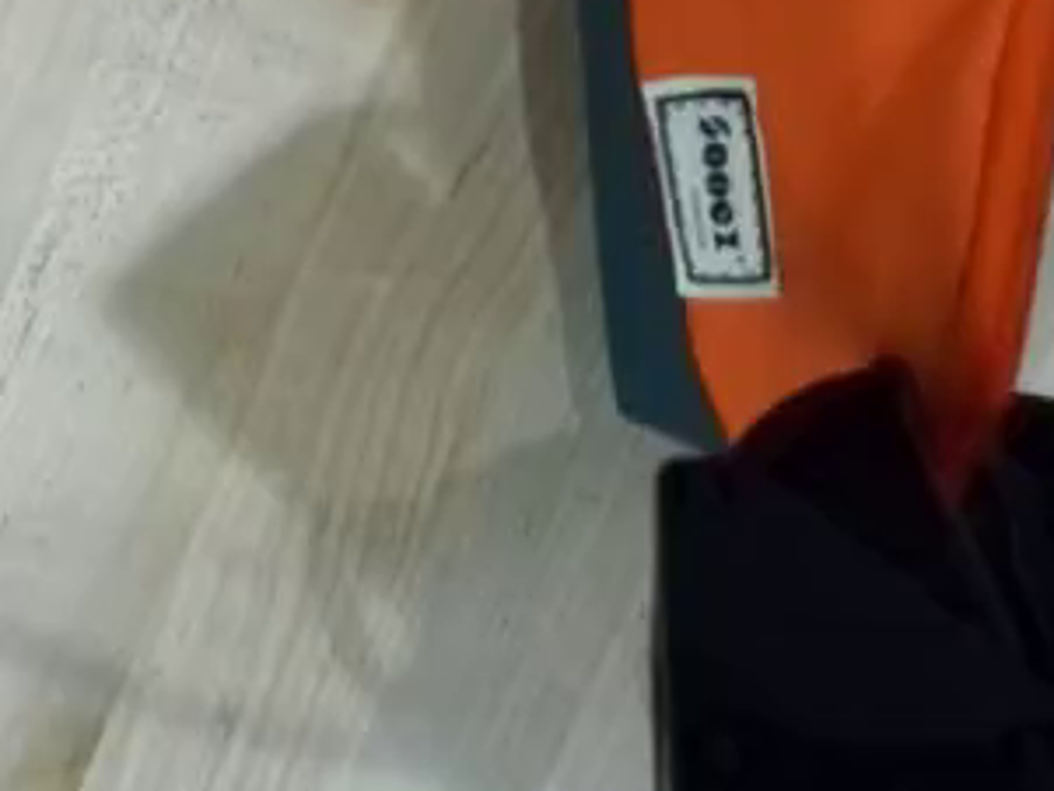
So how far away from us is the small white label seen at (702,113) in this picture? Give it in inches. Number only. -> 8.3
wondering how long the small white label seen at (702,113) is
Give it in inches. Number only. -> 1.4
